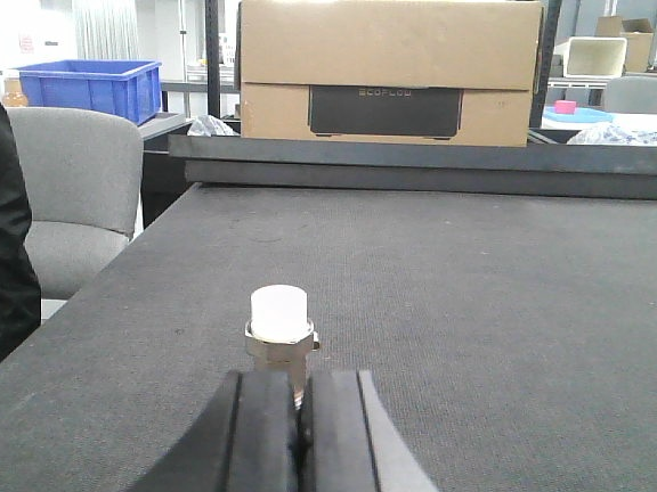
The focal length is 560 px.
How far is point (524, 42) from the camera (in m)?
0.88
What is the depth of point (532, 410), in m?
0.37
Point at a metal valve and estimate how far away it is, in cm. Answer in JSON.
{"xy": [278, 325], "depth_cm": 31.2}
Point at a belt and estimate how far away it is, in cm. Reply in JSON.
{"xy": [485, 296], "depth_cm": 52.8}
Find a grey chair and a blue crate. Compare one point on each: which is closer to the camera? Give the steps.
Grey chair: at (74, 193), depth ≈ 124.2 cm
Blue crate: at (90, 84), depth ≈ 156.2 cm
Compare the depths: 124.2 < 156.2
Answer: grey chair
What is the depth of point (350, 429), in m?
0.09
